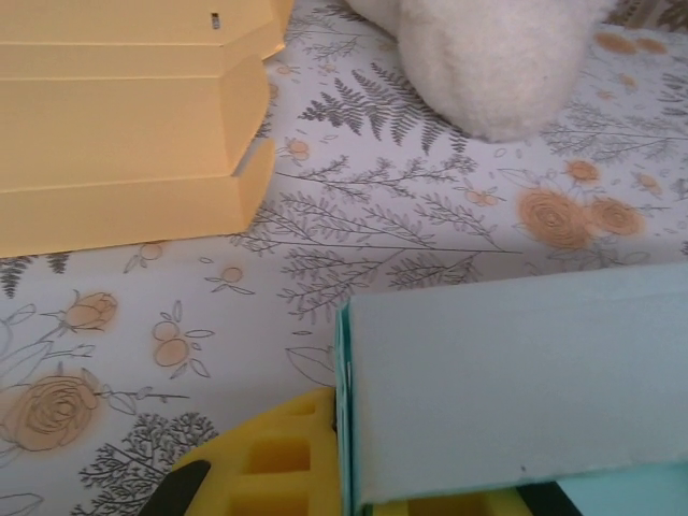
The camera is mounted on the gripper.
[request] Measure the point at (244, 348) to the point at (650, 355), straight line. Measure in inches. Tell me briefly.
[reply] My estimate is 5.5 inches.
[request] How much farther away does the point at (122, 168) sit than the point at (94, 239)? Measure in inches. Tell me briefly.
[reply] 1.3 inches behind.
[request] what depth is the point at (104, 272) at
Measure in inches. Tell me briefly.
[reply] Around 7.2 inches.
